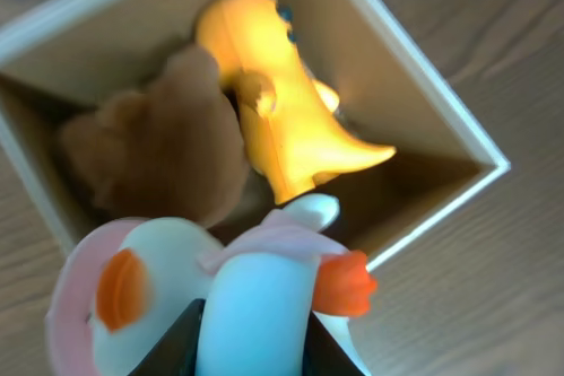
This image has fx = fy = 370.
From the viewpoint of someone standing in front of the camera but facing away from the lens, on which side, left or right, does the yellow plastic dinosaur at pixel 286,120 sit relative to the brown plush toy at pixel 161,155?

Right.

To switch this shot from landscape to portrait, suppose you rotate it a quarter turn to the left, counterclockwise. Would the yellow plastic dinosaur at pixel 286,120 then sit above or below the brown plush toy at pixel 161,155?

Above.

